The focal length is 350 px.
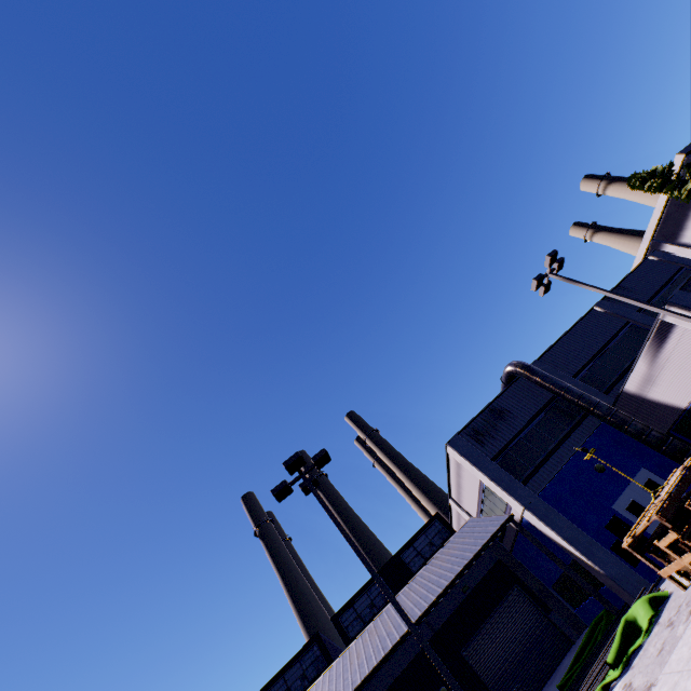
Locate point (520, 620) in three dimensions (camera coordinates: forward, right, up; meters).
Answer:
(20.20, 10.26, -16.07)

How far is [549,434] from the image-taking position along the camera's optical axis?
20.0m

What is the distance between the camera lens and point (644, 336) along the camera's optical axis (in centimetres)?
2322

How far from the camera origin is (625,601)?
48.4 ft

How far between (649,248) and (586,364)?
3629 centimetres

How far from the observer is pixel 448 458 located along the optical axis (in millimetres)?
21922

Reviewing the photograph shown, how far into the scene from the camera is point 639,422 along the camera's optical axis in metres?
18.0

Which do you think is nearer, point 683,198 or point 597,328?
point 597,328

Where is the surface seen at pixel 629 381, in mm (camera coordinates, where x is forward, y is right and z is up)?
(18016, 14835, -1886)

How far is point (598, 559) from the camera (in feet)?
50.0

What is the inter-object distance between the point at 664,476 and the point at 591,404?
4405 millimetres

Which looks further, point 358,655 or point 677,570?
point 358,655

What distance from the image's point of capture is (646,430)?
57.9 feet

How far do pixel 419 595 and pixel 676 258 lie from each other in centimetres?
3119

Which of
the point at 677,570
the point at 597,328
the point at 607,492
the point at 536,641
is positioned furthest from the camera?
the point at 597,328

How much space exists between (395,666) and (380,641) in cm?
426

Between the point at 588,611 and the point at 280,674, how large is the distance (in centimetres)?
1954

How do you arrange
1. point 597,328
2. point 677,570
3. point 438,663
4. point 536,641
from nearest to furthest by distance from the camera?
1. point 438,663
2. point 677,570
3. point 536,641
4. point 597,328

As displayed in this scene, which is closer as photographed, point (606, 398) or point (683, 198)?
point (606, 398)

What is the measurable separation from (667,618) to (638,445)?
1005cm

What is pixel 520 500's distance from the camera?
17.6m

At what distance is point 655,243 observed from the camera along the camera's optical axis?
44.2m

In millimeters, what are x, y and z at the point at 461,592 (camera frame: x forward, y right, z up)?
(21531, 7233, -15375)
